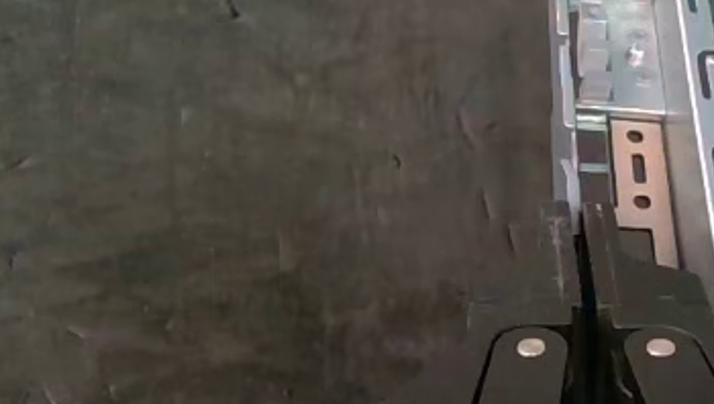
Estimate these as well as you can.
measured distance the black container at pixel <68, 260> to the point at <198, 25> (centimeters):
6.8
distance from the point at <280, 164> to the point at <680, 45> (centimeters):
9.2
direct distance the point at <415, 249>–the point at <309, 219> (centimeters):
2.5
depth at the black container at pixel <68, 260> (centimeters):
18.2
sensor-to-point at <604, 68> distance (centimeters):
18.9
the point at <237, 298> ↔ the point at <604, 68> distance (centimeters):
9.1
